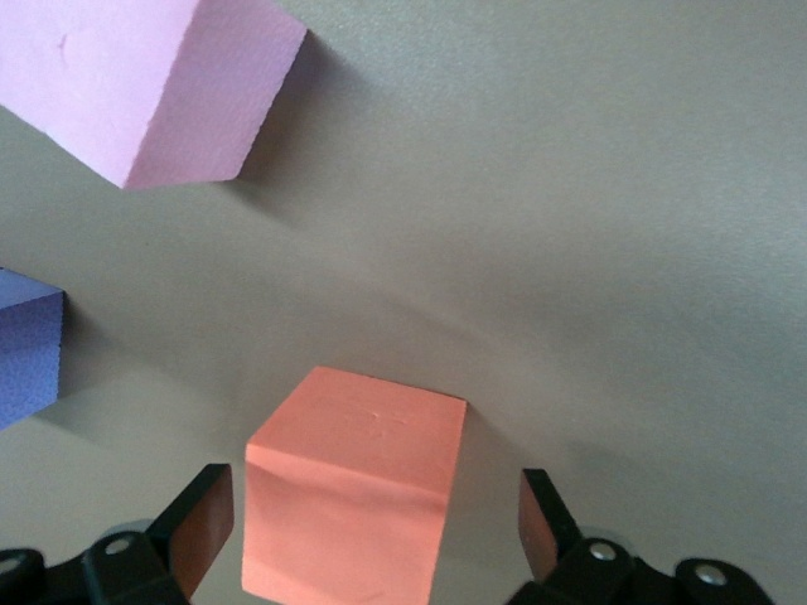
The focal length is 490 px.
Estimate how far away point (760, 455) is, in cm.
17.6
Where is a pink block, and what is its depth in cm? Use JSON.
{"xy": [351, 465], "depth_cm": 13.9}
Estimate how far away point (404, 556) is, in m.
0.141
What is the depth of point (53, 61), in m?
0.118
